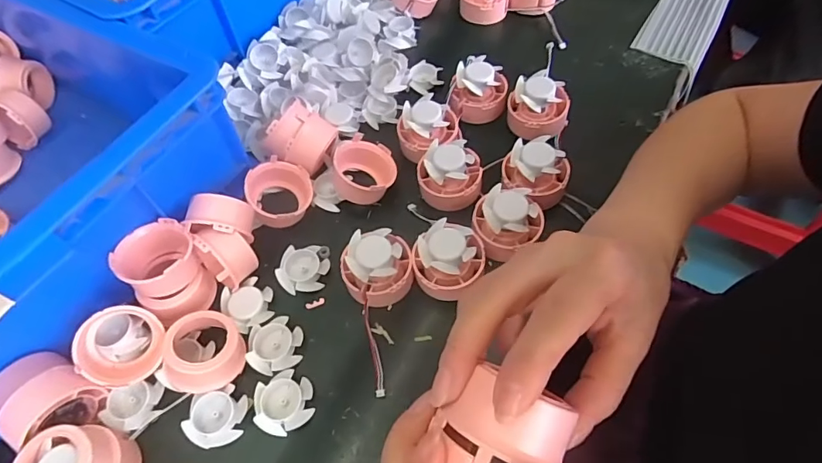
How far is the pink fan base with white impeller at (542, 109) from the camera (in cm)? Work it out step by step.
Endpoints: (538, 71), (538, 137)
Actual size: about 6.0 cm
Size in the image = 137 - 71 = 66 px
Focal length: about 470 px
Distance from the camera = focal length * actual size / size in the image = 470 * 6.0 / 66 = 42.7 cm
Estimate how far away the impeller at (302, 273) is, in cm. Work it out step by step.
Endpoints: (274, 270), (329, 270)
Actual size: about 4.4 cm
Size in the image = 329 - 274 = 55 px
Distance from the camera = focal length * actual size / size in the image = 470 * 4.4 / 55 = 37.6 cm
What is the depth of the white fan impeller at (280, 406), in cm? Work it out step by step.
Endpoints: (284, 370), (283, 437)
Actual size: about 4.6 cm
Size in the image = sqrt((284 - 283)^2 + (437 - 370)^2) = 67 px
Distance from the camera = focal length * actual size / size in the image = 470 * 4.6 / 67 = 32.3 cm
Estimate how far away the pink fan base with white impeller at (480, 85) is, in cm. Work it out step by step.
Endpoints: (480, 55), (480, 124)
Actual size: about 6.6 cm
Size in the image = 124 - 55 = 69 px
Distance from the camera = focal length * actual size / size in the image = 470 * 6.6 / 69 = 45.0 cm
